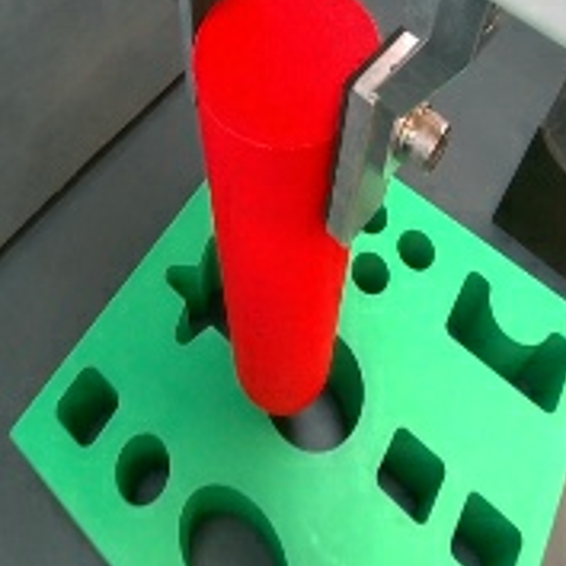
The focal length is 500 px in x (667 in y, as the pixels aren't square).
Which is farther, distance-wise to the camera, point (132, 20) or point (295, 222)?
point (132, 20)

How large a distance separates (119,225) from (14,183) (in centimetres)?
7.6

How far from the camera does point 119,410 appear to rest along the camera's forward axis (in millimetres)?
255

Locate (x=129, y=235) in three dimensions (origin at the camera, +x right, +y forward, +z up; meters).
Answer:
(-0.111, 0.354, 0.026)

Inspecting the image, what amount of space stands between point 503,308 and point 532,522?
0.086 metres

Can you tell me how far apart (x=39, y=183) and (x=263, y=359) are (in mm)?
233

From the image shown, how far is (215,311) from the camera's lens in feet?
1.093

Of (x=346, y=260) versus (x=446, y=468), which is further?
(x=446, y=468)

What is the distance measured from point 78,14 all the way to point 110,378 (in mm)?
213

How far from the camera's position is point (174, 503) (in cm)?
23.9

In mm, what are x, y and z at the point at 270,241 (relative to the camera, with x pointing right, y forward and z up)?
(-4, 145, 9)

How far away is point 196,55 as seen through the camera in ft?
0.426

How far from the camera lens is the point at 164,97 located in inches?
16.05

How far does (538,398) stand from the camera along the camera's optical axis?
30.3 centimetres

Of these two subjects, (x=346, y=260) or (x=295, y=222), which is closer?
(x=295, y=222)

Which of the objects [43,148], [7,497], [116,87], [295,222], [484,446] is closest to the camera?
[295,222]

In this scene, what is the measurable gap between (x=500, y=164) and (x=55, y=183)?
1.111ft

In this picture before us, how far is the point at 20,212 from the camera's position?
0.340 m

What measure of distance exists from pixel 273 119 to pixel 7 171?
28.4cm

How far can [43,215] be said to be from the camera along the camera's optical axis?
356 mm

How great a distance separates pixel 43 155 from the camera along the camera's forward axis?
345mm

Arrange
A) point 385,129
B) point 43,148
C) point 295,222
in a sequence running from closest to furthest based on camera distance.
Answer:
1. point 385,129
2. point 295,222
3. point 43,148

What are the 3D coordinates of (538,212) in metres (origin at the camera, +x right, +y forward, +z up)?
(0.172, 0.347, 0.036)
